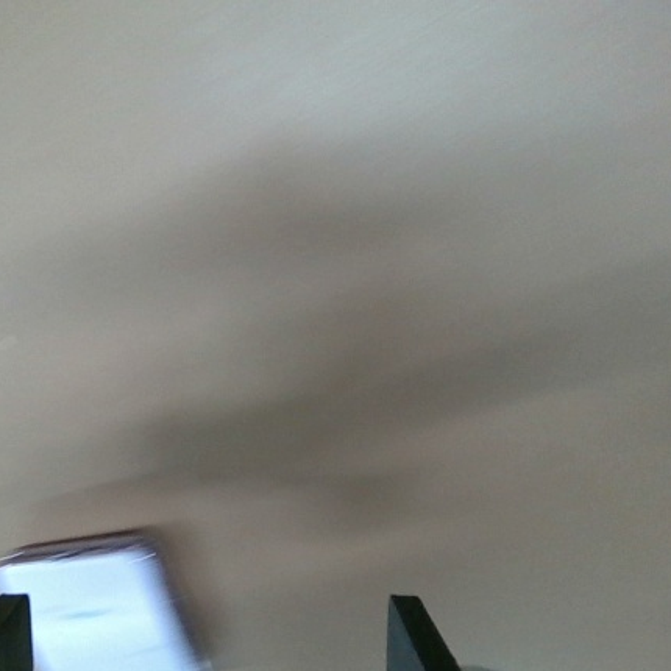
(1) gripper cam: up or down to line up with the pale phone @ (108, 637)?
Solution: Down
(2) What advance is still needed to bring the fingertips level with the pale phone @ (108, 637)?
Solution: 9.8 cm
